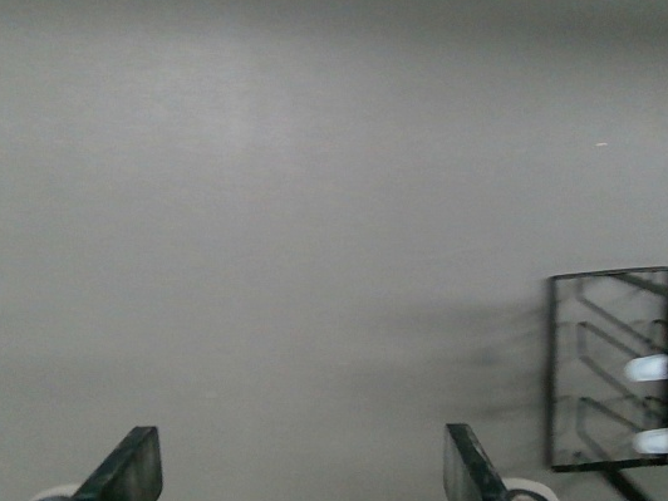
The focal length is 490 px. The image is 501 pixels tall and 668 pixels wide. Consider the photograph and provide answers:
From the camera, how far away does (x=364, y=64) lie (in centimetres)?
50.0

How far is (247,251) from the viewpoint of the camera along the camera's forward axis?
527 mm

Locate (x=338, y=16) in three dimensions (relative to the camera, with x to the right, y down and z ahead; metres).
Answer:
(0.004, -0.233, 0.496)

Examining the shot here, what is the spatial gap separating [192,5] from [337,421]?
1.534 feet

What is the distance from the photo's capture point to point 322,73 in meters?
0.502

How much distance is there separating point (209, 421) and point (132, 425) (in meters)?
0.091

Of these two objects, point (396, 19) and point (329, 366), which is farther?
point (329, 366)

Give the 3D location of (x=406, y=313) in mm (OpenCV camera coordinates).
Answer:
(79, 69, 530)

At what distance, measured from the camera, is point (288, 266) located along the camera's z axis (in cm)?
52.7

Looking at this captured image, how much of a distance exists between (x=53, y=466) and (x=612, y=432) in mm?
653

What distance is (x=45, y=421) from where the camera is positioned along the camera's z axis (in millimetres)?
559

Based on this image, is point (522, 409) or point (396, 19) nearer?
point (396, 19)

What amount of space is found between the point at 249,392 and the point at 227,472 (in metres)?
0.105

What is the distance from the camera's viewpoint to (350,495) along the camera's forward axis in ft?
1.831

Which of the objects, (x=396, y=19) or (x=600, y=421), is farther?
(x=600, y=421)

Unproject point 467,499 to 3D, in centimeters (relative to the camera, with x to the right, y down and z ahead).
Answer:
(3.4, 6.4, 12.1)

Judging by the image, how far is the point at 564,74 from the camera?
0.495 m

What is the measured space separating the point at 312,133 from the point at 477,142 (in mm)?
171

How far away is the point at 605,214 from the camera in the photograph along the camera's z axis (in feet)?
1.673

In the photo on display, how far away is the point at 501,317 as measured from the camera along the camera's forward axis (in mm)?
527

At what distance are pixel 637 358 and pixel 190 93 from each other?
558 millimetres
